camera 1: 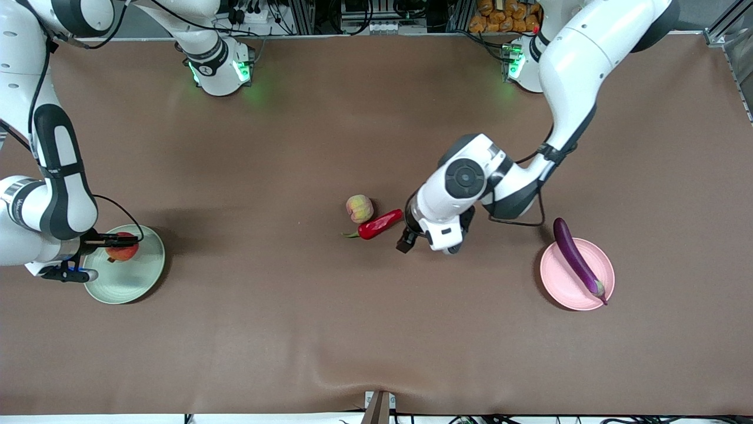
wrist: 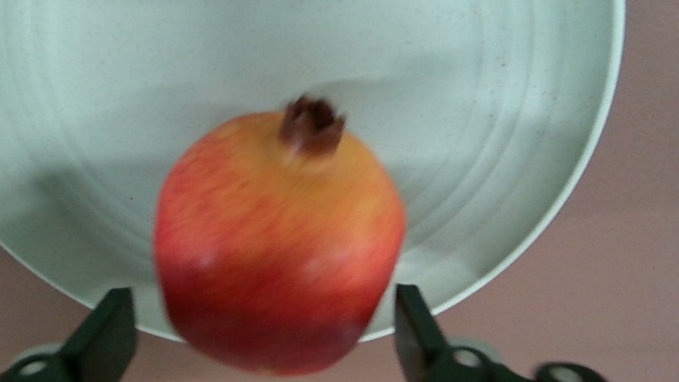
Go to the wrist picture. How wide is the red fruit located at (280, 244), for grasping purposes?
7.9 cm
